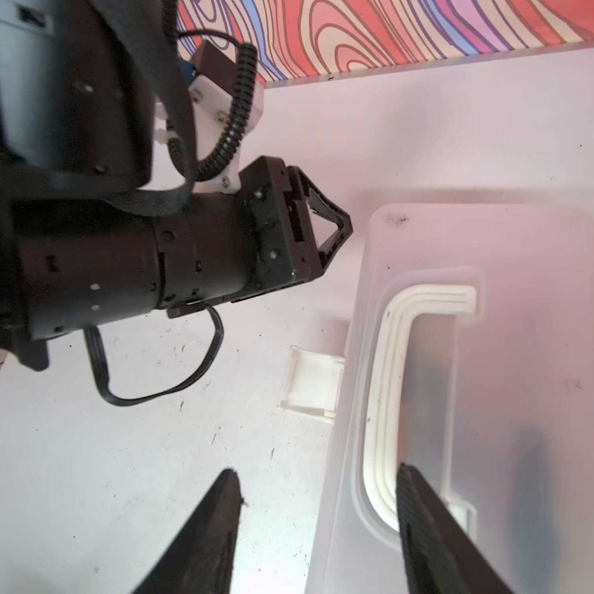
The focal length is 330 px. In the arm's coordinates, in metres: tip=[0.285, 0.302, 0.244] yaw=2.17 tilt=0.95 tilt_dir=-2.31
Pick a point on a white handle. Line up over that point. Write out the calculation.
White handle: at (412, 306)
Spot straight below the gripper: (390, 470)
Offset right in the image: about 0.035 m
Offset up in the image: about 0.081 m
Image right, in the arm's axes = (cos(yaw), sin(yaw)) = (cos(2.17), sin(2.17)) = (-0.564, 0.826)
Image up, in the arm's axes = (-sin(yaw), cos(yaw)) = (-0.826, -0.564)
Move = offset right * image right + offset up * image up = 0.035 * (-0.564, 0.826) + 0.081 * (-0.826, -0.564) = (-0.087, -0.017) m
New position = tip + move = (0.285, 0.302) + (-0.087, -0.017) = (0.198, 0.285) m
Length of the move = sqrt((-0.087)^2 + (-0.017)^2) = 0.089 m
Lined up before the move (within 0.02 m)? 0.089 >= 0.02, so no
